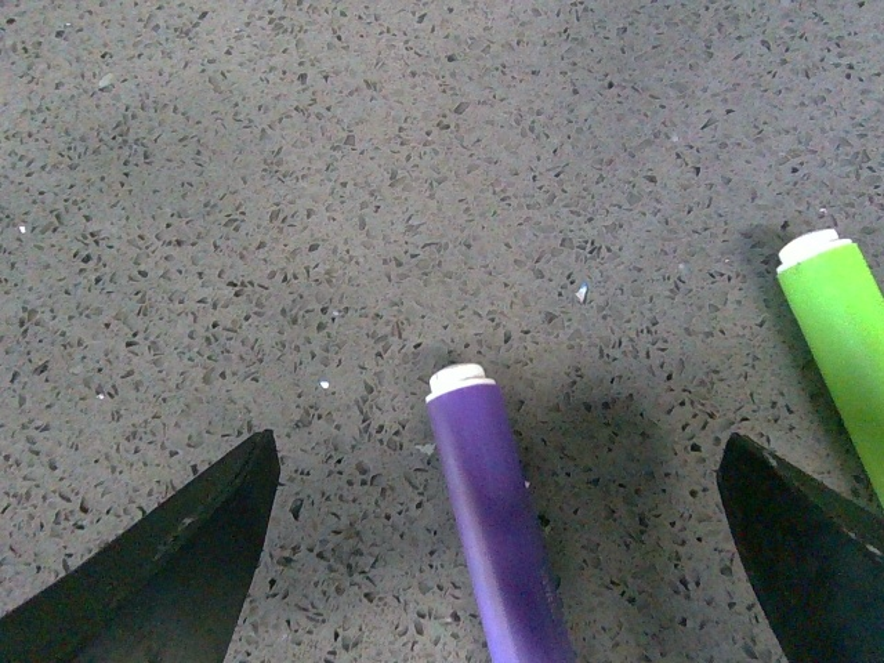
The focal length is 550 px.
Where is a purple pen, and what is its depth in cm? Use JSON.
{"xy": [502, 537], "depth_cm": 10.4}
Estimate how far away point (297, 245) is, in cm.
13.8
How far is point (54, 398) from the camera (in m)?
0.132
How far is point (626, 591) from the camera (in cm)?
10.9
